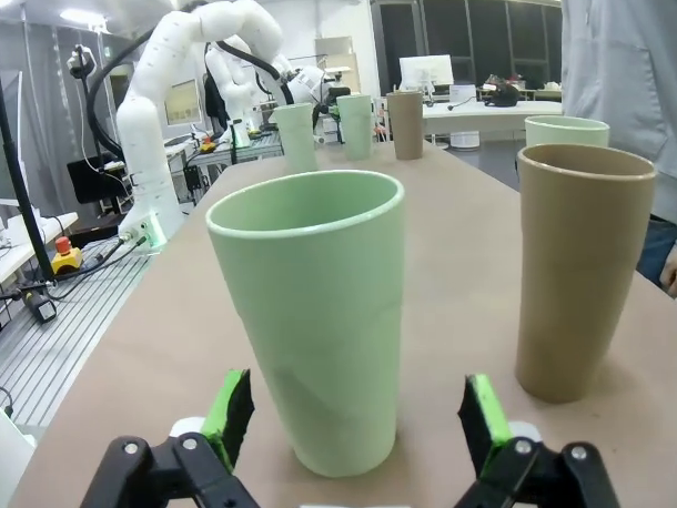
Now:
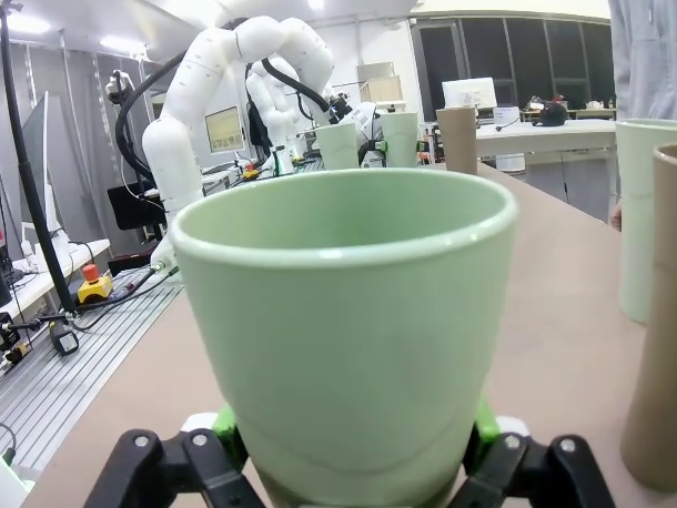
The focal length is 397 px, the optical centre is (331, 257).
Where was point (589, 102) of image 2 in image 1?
[548, 83]
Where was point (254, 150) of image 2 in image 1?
[210, 121]
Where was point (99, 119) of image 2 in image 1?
[57, 92]
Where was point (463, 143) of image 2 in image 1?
[409, 126]
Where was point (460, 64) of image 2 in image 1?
[418, 41]
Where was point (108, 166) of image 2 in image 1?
[65, 140]
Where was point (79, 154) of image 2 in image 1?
[37, 128]
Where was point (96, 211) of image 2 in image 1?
[53, 185]
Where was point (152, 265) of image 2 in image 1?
[121, 236]
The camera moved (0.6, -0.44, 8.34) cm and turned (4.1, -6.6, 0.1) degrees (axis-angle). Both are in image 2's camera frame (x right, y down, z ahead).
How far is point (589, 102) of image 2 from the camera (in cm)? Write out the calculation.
Match in image 1: (548, 83)
Lens distortion: too large to triangulate
Depth ≈ 516.7 cm
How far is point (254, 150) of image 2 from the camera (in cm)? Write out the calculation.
Match in image 1: (210, 121)
Lens distortion: too large to triangulate
Depth ≈ 342.0 cm
